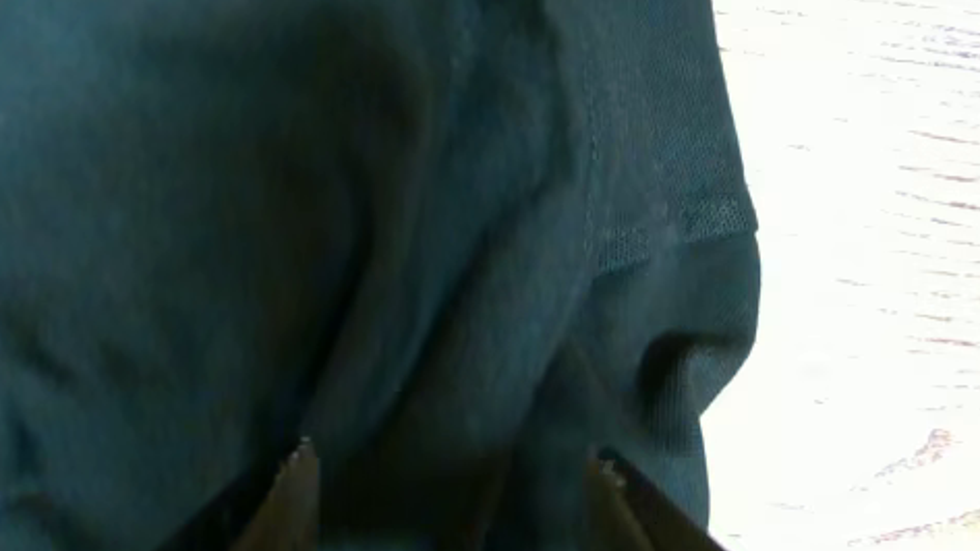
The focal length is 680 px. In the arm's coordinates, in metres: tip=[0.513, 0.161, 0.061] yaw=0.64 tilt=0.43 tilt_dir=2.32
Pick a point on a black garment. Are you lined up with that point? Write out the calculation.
Black garment: pixel (268, 175)
Spot straight below the gripper: (455, 400)
Offset right in the picture ≈ -0.040 m
Offset up in the picture ≈ 0.045 m
Picture right, in the arm's axes = (cos(yaw), sin(yaw)) = (cos(0.64), sin(0.64)) = (0.802, 0.597)
Picture up, in the arm's axes = (-sin(yaw), cos(yaw)) = (-0.597, 0.802)
Move = offset right × picture right + offset up × picture up = -0.040 × (0.802, 0.597) + 0.045 × (-0.597, 0.802) = (-0.059, 0.012) m
Goal = tip + move = (0.513, 0.161) + (-0.059, 0.012) = (0.454, 0.173) m
Distance to move = √((-0.059)² + 0.012²) = 0.060 m
Lined up (within 0.02 m)? 0.060 ≥ 0.02, so no
